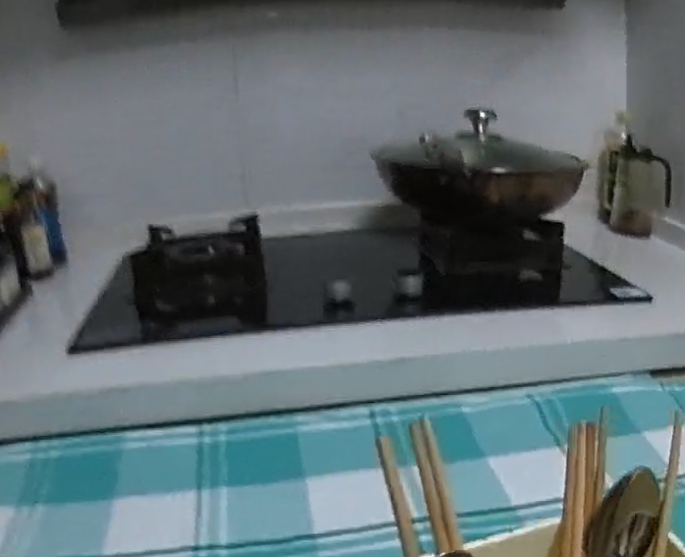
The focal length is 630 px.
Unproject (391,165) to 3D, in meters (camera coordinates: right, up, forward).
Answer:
(0.069, 0.163, 0.889)

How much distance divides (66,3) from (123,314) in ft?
1.846

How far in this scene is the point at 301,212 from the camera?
1183 millimetres

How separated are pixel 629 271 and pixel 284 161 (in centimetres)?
63.5

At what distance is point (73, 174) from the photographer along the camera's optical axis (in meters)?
1.101

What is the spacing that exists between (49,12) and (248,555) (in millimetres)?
1022

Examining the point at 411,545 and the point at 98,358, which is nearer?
the point at 411,545

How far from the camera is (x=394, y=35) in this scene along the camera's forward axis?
1.119 meters

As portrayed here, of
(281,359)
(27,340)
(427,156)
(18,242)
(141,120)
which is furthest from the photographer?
(141,120)

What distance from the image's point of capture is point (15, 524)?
47.8 centimetres

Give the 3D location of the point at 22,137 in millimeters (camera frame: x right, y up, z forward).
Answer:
(-589, 290, 1061)

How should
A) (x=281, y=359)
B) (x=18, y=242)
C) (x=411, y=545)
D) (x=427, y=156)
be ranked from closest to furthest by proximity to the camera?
(x=411, y=545) < (x=281, y=359) < (x=427, y=156) < (x=18, y=242)

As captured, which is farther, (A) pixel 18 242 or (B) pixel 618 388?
(A) pixel 18 242

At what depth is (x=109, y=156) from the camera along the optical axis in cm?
110.5

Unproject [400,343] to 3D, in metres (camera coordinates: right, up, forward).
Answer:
(0.063, -0.070, 0.681)

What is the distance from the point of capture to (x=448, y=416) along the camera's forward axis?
0.626m

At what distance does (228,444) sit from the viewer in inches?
23.34

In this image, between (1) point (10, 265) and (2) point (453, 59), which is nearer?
(1) point (10, 265)

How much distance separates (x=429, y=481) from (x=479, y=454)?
30.3 cm

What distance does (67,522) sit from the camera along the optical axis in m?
0.483

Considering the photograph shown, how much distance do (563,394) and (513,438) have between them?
0.104 metres

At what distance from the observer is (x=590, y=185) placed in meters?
1.264

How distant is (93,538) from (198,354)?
0.811 ft
